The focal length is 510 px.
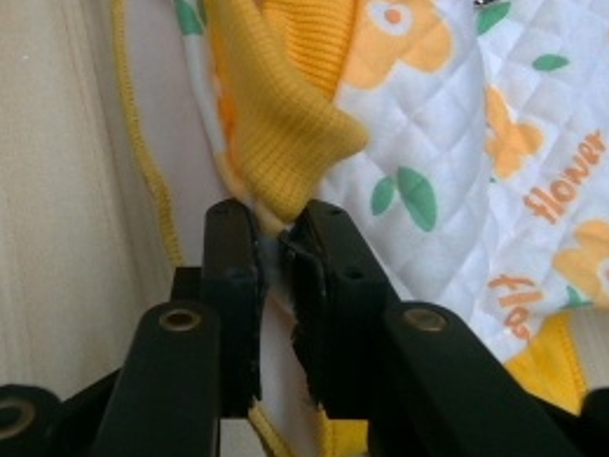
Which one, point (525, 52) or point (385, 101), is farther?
point (525, 52)

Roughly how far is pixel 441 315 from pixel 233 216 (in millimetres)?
39

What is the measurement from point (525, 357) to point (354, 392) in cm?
4.9

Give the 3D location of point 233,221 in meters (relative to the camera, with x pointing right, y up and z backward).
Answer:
(-0.013, 0.001, -0.091)

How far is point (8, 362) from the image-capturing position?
0.10 m

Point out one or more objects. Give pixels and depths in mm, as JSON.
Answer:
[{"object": "thin yellow stitched hem", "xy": [132, 116], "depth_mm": 122}]

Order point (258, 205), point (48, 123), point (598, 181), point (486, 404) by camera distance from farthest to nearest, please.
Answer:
point (598, 181), point (48, 123), point (258, 205), point (486, 404)

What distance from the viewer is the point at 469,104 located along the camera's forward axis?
0.11m

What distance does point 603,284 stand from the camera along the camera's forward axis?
12.5cm

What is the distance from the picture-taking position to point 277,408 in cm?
9.9

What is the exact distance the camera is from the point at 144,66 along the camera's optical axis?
12.1 cm

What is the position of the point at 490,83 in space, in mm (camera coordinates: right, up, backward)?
(48, 38, -141)

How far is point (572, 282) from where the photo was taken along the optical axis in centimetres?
12.4

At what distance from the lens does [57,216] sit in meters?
0.11

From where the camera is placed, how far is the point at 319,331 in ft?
0.26

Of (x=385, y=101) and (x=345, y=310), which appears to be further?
(x=385, y=101)

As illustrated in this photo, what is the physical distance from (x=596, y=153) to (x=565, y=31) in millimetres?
34
